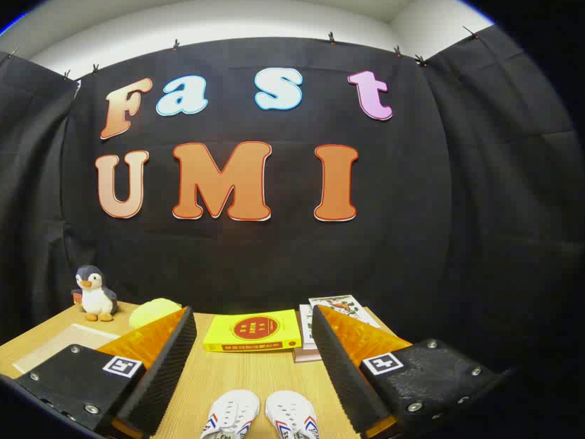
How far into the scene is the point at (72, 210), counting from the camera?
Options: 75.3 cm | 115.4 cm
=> 75.3 cm
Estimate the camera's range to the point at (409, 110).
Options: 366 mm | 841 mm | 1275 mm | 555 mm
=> 841 mm
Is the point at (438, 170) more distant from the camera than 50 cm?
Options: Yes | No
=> Yes
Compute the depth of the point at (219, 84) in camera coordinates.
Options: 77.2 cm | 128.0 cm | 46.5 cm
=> 77.2 cm
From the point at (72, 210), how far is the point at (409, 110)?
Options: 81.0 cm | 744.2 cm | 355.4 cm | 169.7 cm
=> 169.7 cm
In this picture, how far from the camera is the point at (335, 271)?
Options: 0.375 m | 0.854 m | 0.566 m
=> 0.854 m
